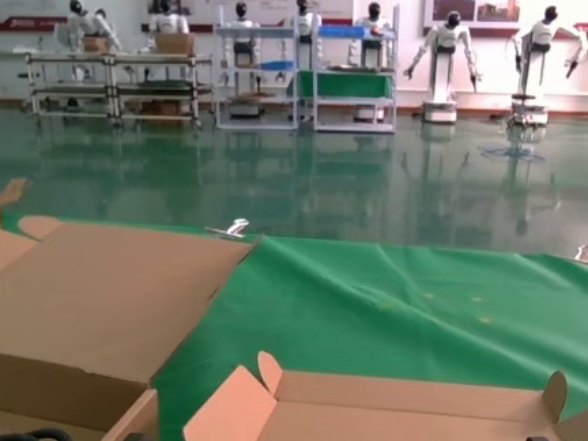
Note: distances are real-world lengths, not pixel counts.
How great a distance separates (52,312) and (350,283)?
0.365 meters

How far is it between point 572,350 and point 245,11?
5519 mm

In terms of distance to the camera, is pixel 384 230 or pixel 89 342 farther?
pixel 384 230

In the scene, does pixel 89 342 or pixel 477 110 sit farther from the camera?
pixel 477 110

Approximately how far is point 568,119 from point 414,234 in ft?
11.305

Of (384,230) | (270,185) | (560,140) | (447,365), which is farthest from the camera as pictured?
(560,140)

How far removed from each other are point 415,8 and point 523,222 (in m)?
3.050

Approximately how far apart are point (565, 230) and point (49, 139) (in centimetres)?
417.9

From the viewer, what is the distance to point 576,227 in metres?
2.929

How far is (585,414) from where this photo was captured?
1.305 ft

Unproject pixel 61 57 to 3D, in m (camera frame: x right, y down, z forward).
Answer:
(-2.362, -1.660, 5.559)

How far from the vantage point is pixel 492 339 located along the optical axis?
0.582 meters

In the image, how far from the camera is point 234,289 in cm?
70.2

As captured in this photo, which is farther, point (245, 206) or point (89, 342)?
point (245, 206)

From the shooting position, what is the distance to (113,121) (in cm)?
556.1

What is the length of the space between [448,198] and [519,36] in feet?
6.874

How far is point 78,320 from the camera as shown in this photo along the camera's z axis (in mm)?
478

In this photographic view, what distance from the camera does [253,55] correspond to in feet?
17.408

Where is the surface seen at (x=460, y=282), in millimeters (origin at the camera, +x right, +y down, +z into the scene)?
(233, 86, 732)

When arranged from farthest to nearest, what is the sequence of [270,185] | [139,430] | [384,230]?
[270,185]
[384,230]
[139,430]

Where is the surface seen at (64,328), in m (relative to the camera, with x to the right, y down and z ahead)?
(-0.198, 0.094, 0.468)

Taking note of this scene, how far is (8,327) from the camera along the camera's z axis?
469mm

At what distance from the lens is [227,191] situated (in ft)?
11.109
